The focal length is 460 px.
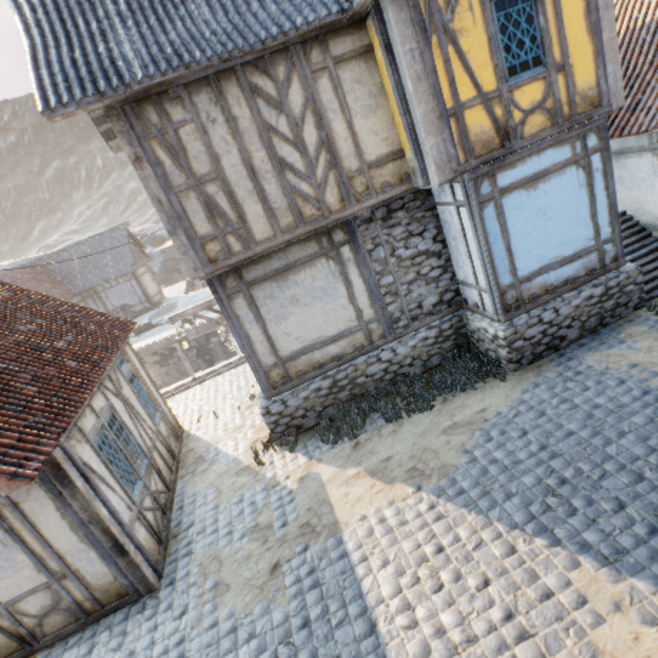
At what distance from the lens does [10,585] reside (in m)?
6.89

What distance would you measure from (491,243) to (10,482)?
822 centimetres

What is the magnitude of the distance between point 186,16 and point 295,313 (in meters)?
5.30

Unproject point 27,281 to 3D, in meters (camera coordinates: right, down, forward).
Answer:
(-19.90, -3.07, 32.01)

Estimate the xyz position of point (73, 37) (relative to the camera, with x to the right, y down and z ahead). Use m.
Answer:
(-3.94, -4.50, 7.63)

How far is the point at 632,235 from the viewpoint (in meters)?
10.6

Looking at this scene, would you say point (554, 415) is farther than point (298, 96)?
No

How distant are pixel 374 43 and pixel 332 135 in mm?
1633

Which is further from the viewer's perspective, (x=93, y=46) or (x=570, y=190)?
(x=570, y=190)

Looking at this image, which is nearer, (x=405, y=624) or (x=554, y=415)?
(x=405, y=624)

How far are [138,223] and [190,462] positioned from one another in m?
80.2

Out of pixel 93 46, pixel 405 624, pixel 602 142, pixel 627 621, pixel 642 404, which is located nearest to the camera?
pixel 627 621

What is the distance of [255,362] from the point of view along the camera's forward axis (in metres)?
9.73

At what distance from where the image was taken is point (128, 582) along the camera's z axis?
7.26 metres

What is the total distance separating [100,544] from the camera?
7.00m

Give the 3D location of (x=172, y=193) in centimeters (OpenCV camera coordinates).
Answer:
(-262, -226, 804)

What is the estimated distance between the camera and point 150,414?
10957 mm

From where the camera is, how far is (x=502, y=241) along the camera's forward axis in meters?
8.60

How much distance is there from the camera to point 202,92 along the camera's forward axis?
781 centimetres

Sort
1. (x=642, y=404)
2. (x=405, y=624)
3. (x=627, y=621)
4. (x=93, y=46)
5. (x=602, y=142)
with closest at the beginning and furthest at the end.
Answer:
(x=627, y=621)
(x=405, y=624)
(x=642, y=404)
(x=93, y=46)
(x=602, y=142)

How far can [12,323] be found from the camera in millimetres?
9708

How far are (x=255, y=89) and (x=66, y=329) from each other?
6.68 meters

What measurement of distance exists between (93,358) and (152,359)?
15163mm
